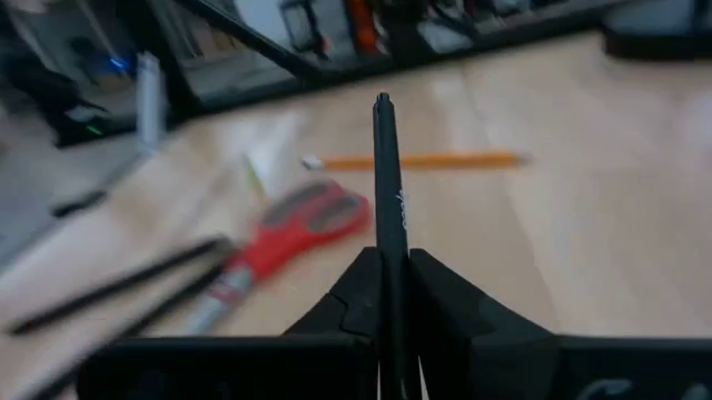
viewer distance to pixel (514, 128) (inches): 11.4
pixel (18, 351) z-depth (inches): 8.5
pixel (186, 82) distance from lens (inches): 21.7
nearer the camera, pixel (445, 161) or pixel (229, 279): pixel (229, 279)
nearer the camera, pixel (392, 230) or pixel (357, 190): pixel (392, 230)
